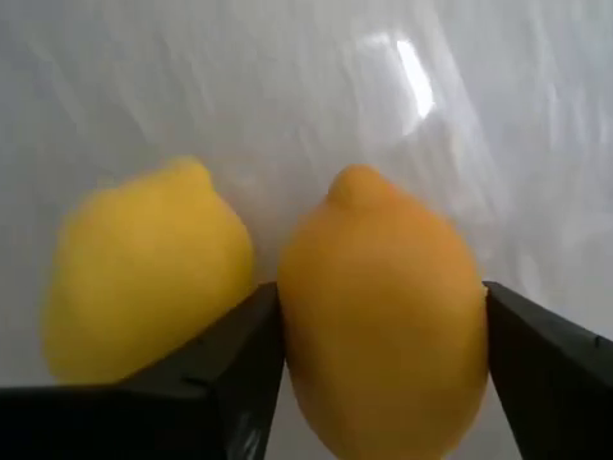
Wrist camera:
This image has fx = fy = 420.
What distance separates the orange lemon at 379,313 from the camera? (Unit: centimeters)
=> The distance from the camera to the orange lemon at 379,313 is 9.2 cm.
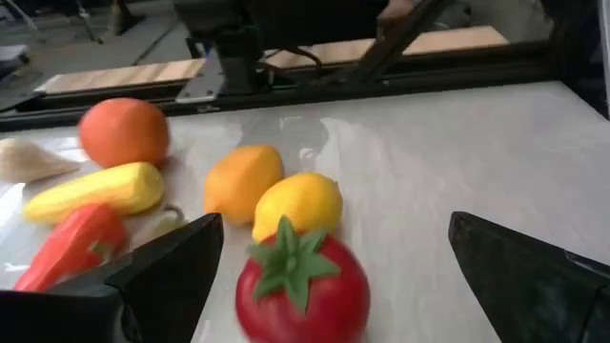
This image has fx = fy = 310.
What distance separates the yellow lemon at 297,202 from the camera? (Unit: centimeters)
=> The distance from the camera to the yellow lemon at 297,202 is 19.0 cm.
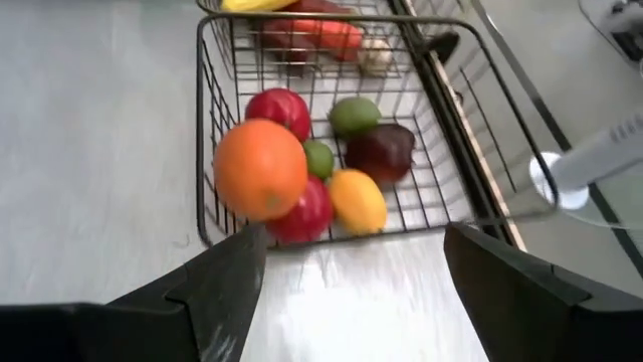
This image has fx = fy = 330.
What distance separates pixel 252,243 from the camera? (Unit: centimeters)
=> The distance from the camera to pixel 252,243 is 9.0 cm.
